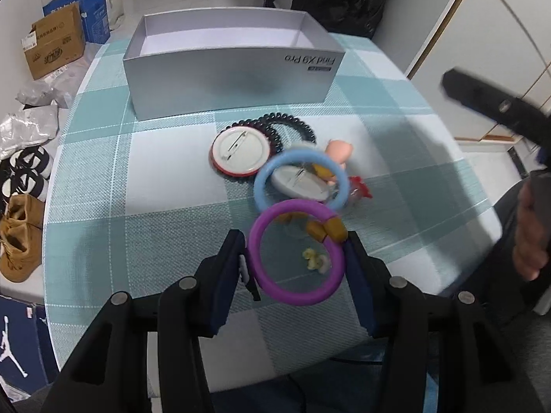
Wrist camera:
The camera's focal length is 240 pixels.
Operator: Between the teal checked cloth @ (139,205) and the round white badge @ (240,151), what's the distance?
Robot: 81mm
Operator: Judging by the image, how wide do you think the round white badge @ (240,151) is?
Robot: 41mm
